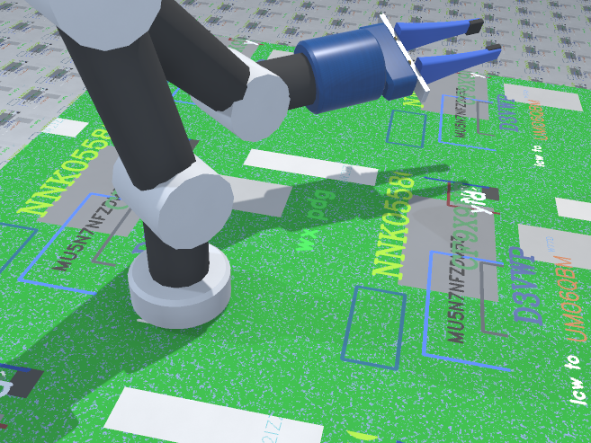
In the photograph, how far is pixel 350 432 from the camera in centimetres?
48.6

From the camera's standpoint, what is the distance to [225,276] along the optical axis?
0.568 metres

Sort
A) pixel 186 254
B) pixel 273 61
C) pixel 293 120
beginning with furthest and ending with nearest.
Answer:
pixel 293 120 > pixel 273 61 > pixel 186 254

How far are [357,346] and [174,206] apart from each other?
20.0 cm

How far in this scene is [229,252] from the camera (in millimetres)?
646

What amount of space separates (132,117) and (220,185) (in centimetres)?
9.2

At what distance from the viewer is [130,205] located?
516mm

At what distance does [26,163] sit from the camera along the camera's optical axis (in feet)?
2.469

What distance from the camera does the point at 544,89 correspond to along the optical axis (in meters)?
0.985

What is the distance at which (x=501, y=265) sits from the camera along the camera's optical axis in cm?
64.7

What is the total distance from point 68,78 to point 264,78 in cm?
237.2

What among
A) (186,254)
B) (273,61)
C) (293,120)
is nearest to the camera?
(186,254)

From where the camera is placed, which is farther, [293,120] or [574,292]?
[293,120]

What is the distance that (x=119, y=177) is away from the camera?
1.689 feet

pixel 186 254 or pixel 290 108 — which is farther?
pixel 290 108

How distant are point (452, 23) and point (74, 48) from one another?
43.3 centimetres

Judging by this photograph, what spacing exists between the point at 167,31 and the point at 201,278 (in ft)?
0.703

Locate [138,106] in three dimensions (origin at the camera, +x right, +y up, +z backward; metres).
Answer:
(-0.104, 0.076, -0.432)

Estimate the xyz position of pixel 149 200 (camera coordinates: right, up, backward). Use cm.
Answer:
(-10.8, 1.5, -48.4)

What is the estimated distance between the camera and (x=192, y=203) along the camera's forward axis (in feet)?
1.611

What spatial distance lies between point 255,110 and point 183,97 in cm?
33.6

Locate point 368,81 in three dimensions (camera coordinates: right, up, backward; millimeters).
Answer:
(71, 137, -624)
